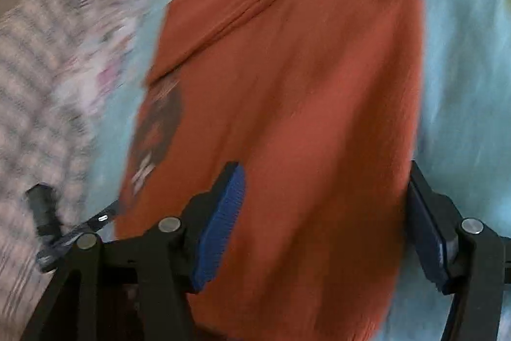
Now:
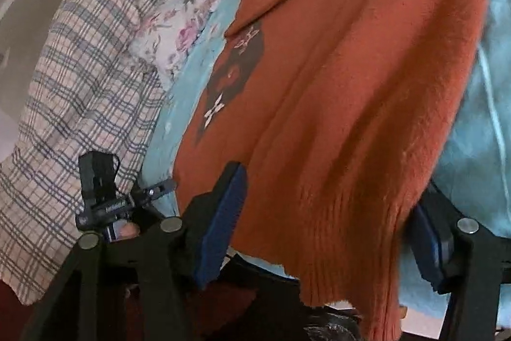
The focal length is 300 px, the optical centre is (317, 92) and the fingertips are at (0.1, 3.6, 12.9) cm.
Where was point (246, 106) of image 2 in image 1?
[178, 166]
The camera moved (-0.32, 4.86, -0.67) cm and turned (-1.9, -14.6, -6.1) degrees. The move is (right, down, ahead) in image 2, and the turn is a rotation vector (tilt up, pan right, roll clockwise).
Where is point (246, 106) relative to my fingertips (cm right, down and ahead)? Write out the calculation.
Match in image 1: (178, 166)
Lens distortion: too large to triangulate
Estimated depth: about 31.6 cm
Right of the camera = (x - centre x) * depth / focal length = (246 - 317) * 31.6 / 300 = -7.5 cm
Down from the camera = (y - centre y) * depth / focal length = (106 - 92) * 31.6 / 300 = 1.5 cm
Offset = (right, down, depth) - fingertips = (-7.5, 1.5, 31.6) - (0.1, 3.6, 12.9) = (-7.6, -2.1, 18.7) cm
Would the fingertips close on that exact spot? no
